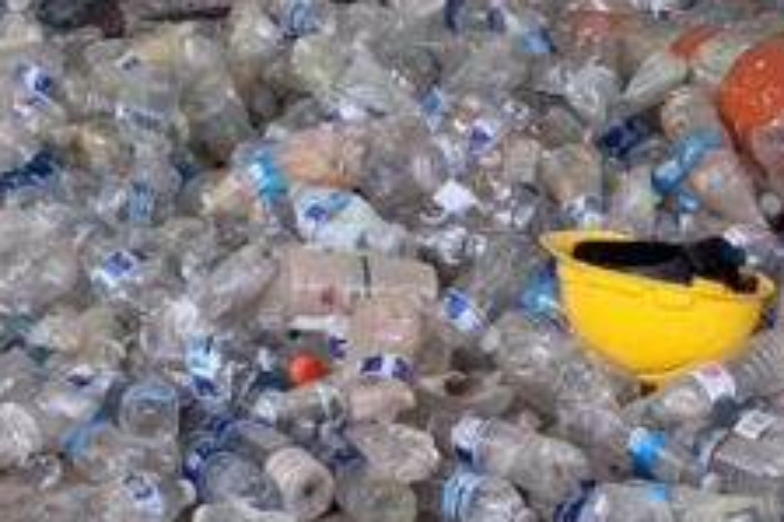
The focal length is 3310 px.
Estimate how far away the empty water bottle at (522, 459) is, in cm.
453.5
